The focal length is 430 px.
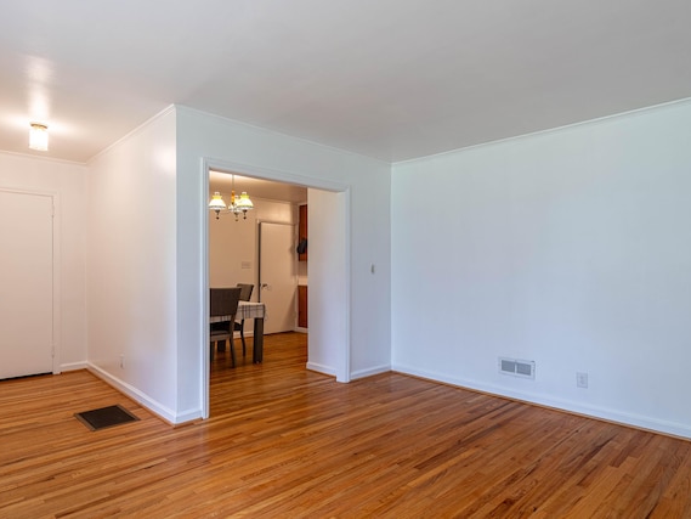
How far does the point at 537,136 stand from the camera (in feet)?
13.2

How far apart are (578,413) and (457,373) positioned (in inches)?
47.0

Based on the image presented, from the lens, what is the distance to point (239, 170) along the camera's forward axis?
3.75 metres

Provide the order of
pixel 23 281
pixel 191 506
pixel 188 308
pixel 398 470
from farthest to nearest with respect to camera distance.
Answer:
1. pixel 23 281
2. pixel 188 308
3. pixel 398 470
4. pixel 191 506

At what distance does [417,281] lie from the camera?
16.2 feet

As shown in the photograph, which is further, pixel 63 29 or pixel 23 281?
pixel 23 281

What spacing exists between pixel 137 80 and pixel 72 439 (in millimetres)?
2596

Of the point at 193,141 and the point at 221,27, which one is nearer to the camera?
the point at 221,27

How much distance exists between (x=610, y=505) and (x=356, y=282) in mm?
2986

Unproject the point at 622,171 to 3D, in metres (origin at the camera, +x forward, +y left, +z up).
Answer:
(3.53, -2.25, 0.71)

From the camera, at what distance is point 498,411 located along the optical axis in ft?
12.4

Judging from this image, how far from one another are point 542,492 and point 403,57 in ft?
8.68

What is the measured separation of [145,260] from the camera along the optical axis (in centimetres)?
379

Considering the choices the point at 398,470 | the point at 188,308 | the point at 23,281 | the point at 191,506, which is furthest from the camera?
the point at 23,281

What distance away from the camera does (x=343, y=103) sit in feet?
10.9

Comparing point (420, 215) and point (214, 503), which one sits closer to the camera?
point (214, 503)

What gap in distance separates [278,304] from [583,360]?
17.7 ft

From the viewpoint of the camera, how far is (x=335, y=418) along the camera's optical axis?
3565 millimetres

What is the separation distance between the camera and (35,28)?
2.26 metres

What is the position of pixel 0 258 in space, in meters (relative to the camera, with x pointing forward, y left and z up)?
(4.67, 3.80, 0.01)

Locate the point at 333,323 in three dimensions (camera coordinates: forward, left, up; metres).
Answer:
(4.87, 0.14, -0.73)

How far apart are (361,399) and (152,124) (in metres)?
3.11

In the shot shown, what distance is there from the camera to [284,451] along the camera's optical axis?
2925mm
